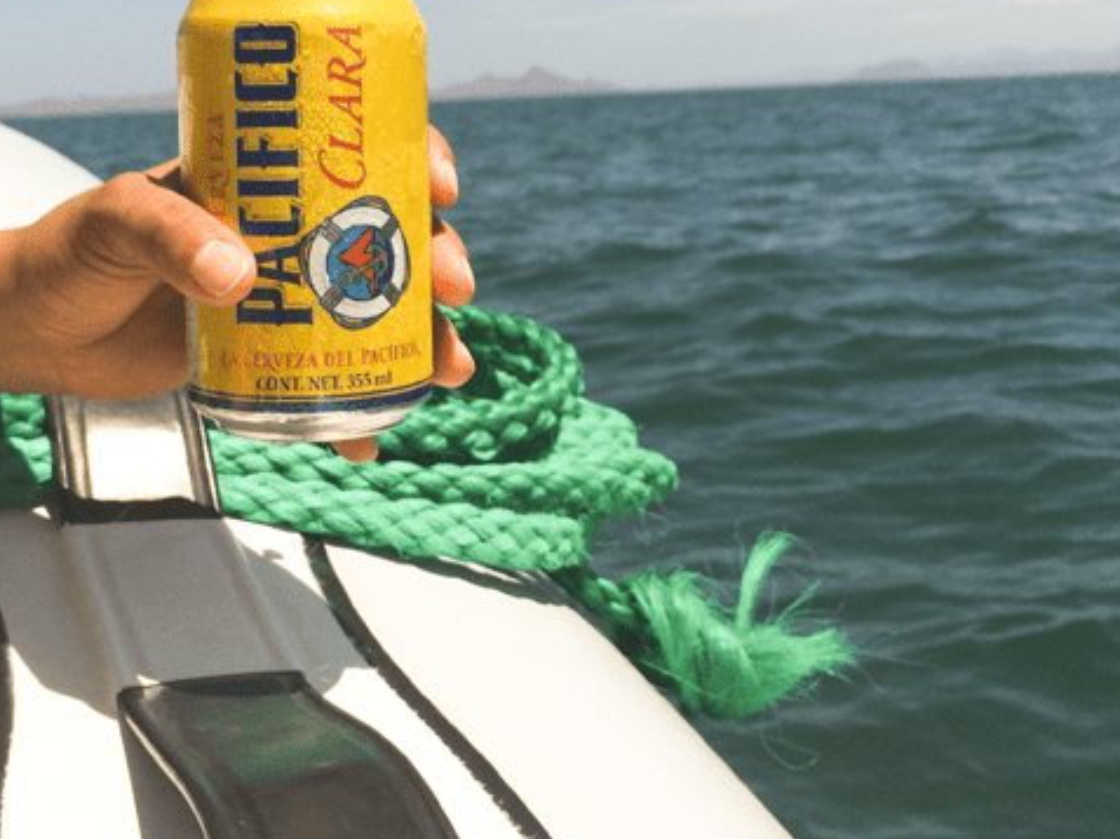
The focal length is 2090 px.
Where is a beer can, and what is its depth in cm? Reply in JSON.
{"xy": [311, 191], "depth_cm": 53.1}
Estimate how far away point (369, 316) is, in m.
0.542
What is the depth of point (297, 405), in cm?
54.0
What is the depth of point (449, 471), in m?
0.711
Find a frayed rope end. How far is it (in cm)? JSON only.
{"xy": [712, 635], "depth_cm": 75.5}
